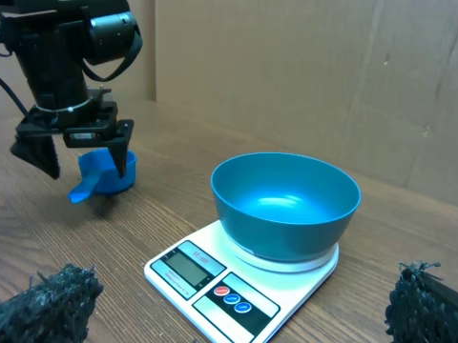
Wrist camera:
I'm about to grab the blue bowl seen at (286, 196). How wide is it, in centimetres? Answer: 13.1 centimetres
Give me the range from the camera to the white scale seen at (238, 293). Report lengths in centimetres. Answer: 30.4 centimetres
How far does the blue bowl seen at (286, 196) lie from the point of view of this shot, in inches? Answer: 16.7 inches
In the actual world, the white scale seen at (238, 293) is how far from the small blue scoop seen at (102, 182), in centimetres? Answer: 28.8 centimetres
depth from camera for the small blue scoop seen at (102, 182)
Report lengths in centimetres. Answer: 47.0 centimetres
